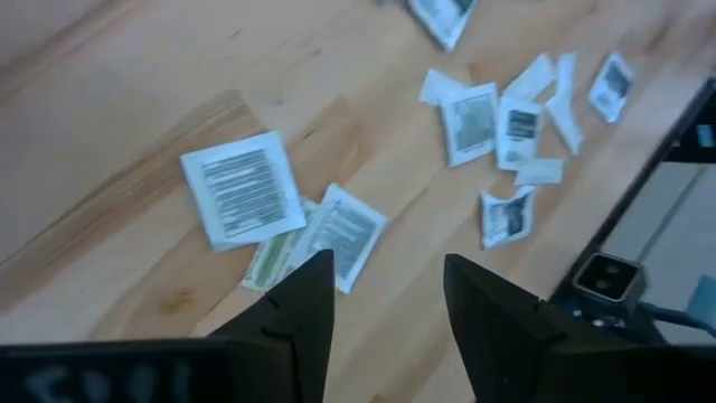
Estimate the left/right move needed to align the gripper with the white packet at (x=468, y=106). Right by 6.7 centimetres
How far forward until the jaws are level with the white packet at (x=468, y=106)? 17.6 centimetres
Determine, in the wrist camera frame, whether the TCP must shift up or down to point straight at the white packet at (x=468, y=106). Up
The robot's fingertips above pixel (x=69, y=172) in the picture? No
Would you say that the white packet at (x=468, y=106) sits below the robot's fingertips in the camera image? No
